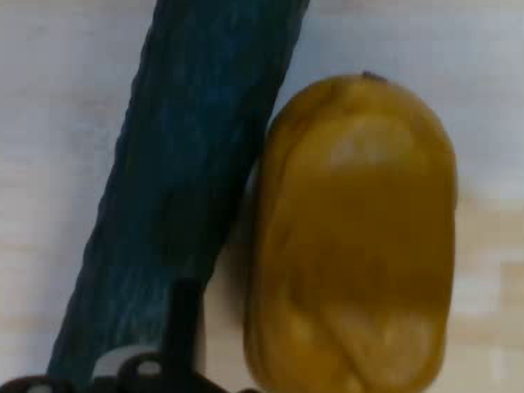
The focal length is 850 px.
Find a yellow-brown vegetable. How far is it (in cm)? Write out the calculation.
Pixel: (350, 288)
Opposite edges: (256, 245), (452, 264)
Span in pixels = √((452 − 256)² + (264 − 245)²) = 197 px
Physical span ≈ 4.7 cm
Distance = focal length × physical span ÷ span in pixels = 850 × 4.7 ÷ 197 = 20.3 cm
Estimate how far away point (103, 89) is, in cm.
26.9
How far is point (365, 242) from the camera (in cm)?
20.2
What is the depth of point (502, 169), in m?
0.25
